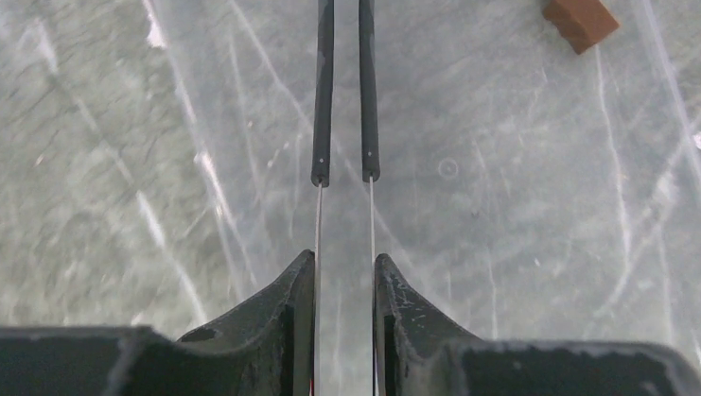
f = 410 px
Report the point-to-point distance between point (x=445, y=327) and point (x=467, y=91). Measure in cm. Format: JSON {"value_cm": 17.4}
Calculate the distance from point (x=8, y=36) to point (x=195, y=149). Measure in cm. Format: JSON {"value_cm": 11.8}
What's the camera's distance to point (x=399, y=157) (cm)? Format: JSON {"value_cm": 22.3}
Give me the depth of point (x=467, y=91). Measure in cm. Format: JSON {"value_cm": 22.4}
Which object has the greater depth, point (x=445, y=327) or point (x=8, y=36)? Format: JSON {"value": "point (x=8, y=36)"}
